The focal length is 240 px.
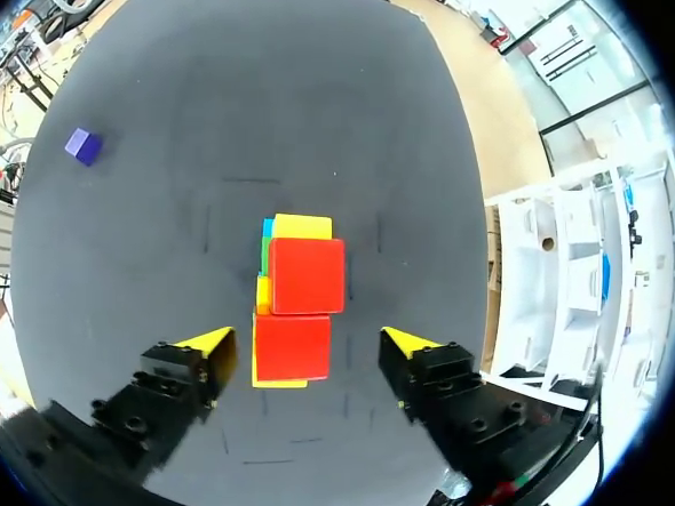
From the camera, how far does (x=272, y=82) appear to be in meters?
0.212

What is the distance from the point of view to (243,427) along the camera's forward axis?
18.2 centimetres

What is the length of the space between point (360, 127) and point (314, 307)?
221 millimetres

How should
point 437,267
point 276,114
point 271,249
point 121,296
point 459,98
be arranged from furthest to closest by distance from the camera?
point 459,98
point 437,267
point 276,114
point 121,296
point 271,249

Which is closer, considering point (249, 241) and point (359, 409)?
point (249, 241)

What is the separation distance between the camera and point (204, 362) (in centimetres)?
7.0

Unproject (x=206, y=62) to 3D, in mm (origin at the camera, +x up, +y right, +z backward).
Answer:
(227, -149, -186)

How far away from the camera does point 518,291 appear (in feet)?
3.774

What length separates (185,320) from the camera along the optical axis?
175 millimetres

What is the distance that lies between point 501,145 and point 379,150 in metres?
1.969

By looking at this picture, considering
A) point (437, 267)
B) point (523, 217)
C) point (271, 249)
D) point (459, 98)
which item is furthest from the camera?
point (523, 217)

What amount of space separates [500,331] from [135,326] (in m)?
1.619

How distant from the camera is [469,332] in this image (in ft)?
0.906

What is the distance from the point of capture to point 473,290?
0.280m

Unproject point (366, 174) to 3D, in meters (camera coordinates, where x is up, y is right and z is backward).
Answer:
(0.081, 0.031, -0.239)

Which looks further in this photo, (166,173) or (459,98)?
(459,98)

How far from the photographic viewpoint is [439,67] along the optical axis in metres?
0.308

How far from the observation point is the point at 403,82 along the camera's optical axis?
0.890ft

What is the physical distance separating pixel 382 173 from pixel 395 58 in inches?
8.54

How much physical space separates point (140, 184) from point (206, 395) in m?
0.206

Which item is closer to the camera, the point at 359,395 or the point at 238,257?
the point at 238,257

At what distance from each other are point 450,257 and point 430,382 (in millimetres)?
232

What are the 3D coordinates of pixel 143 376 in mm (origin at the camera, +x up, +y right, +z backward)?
(-42, -63, -53)
